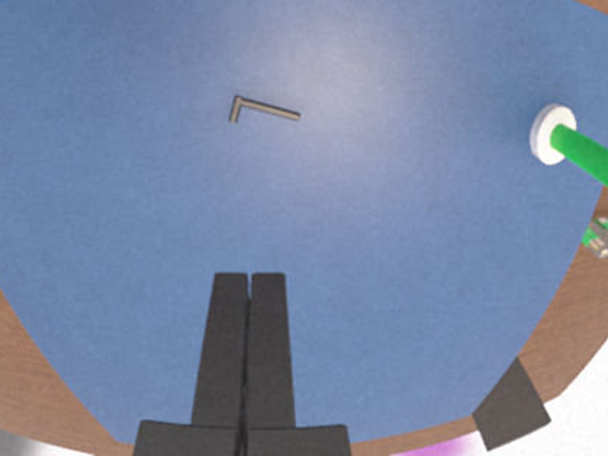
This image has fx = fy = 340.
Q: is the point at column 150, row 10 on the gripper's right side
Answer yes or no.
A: No.
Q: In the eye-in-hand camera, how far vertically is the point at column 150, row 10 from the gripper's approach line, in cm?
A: Up 11.5 cm.
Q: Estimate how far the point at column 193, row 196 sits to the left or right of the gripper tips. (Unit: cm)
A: Left 8.5 cm.
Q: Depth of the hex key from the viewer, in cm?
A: Roughly 36.4 cm.
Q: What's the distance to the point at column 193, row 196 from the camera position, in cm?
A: Roughly 42.1 cm.
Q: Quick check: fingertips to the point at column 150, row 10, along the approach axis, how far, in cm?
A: Roughly 28.0 cm.
